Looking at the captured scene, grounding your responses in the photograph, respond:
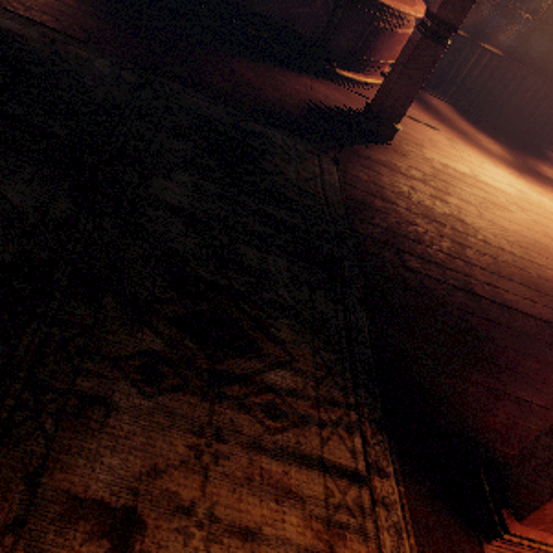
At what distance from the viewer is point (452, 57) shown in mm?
8569

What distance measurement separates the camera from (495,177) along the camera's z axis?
23.3 ft

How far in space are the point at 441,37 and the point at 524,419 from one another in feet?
12.4

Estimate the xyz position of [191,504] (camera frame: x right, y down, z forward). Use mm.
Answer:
(-319, 851, 2124)

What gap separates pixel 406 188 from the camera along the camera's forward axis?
18.4 ft

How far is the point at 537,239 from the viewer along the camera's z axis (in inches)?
241

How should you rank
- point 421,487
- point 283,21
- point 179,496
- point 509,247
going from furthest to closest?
point 283,21
point 509,247
point 421,487
point 179,496

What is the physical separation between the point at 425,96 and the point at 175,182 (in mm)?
5851

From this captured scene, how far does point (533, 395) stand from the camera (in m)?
3.84

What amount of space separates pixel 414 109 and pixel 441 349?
4864mm

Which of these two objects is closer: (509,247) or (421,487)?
(421,487)

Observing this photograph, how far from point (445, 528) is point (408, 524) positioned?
0.22 metres

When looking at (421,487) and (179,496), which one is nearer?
(179,496)

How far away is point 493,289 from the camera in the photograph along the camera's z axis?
4.75 m

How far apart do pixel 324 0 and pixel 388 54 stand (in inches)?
45.7

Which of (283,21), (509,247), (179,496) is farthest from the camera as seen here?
(283,21)

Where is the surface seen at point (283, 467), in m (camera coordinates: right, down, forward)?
(0.02, 0.81, 2.44)

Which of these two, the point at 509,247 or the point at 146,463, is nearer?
the point at 146,463

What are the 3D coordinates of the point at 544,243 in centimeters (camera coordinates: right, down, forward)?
(268, -31, 614)

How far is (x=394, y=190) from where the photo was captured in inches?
214

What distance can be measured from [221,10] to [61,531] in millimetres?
6169

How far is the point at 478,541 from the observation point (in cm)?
268

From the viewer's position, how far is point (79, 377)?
7.61 feet
